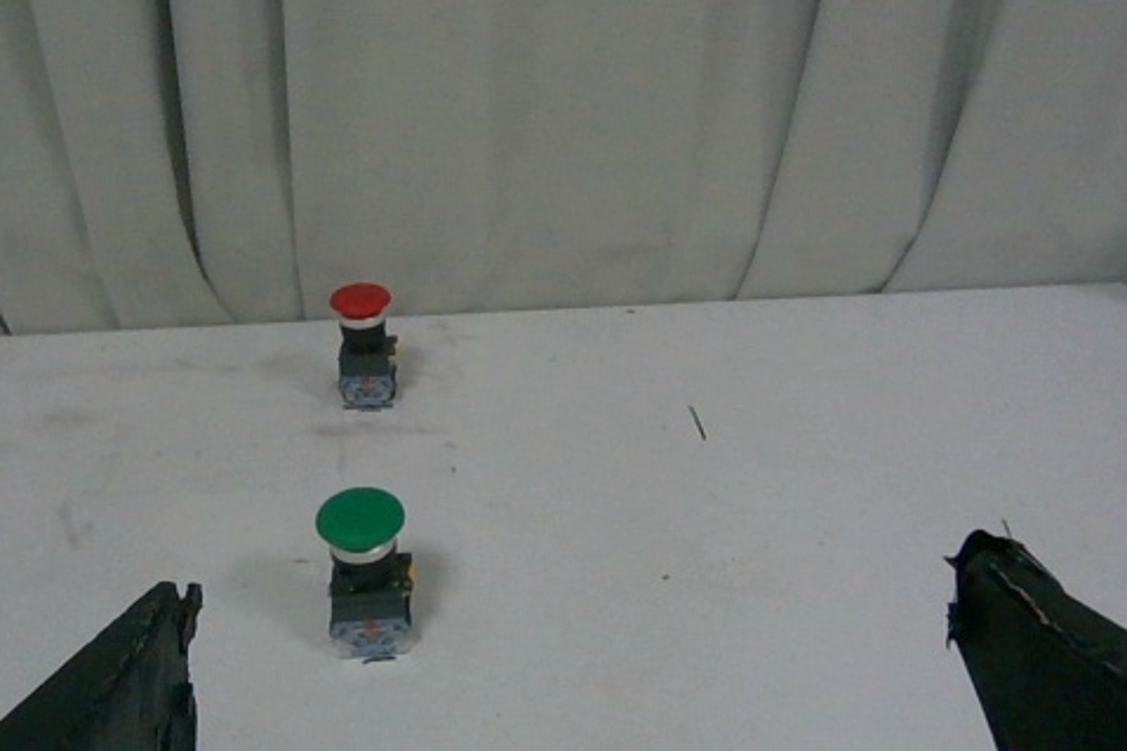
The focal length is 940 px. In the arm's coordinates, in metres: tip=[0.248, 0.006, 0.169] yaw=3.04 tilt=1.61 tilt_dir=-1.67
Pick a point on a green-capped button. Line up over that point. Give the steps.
Green-capped button: at (361, 519)
Where the gripper would land: below the image
Error right in the image ~ -0.058 m
Error up in the image ~ 0.250 m
Image right, in the arm's axes = (cos(yaw), sin(yaw)) = (cos(3.04), sin(3.04)) = (-0.995, 0.101)
Image up, in the arm's axes = (-sin(yaw), cos(yaw)) = (-0.101, -0.995)
Move = error right * image right + error up * image up = -0.058 * (-0.995, 0.101) + 0.250 * (-0.101, -0.995) = (0.032, -0.255) m
Target = tip + move = (0.248, 0.006) + (0.032, -0.255) = (0.280, -0.249) m
Length of the move = sqrt(0.032**2 + (-0.255)**2) = 0.257 m
Lined up before the move (within 0.02 m)? 0.257 >= 0.02, so no
